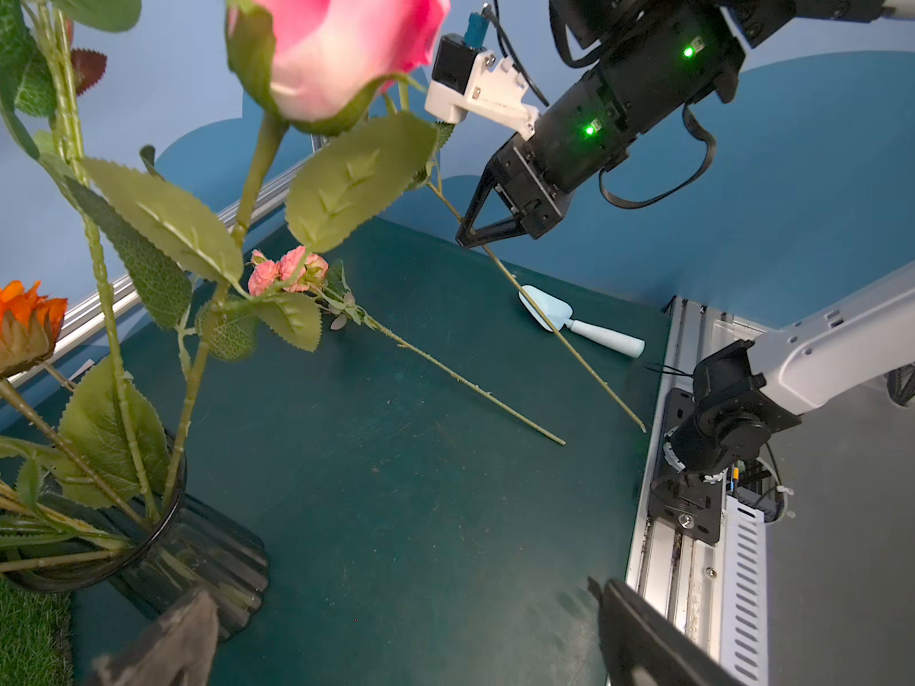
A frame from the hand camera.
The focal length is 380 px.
- Which way would a fan aimed from the dark ribbed vase located at (196, 552) at the hot-pink rose located at (338, 53) push the air, right or left as seen by the camera?
a. left
b. right
- b.
- To stop the hot-pink rose located at (338, 53) from being pushed sideways into the dark ribbed vase located at (196, 552), which side of the hot-pink rose located at (338, 53) should a stopper go on, left or right, as the camera sees it?
a. right
b. left
- b.
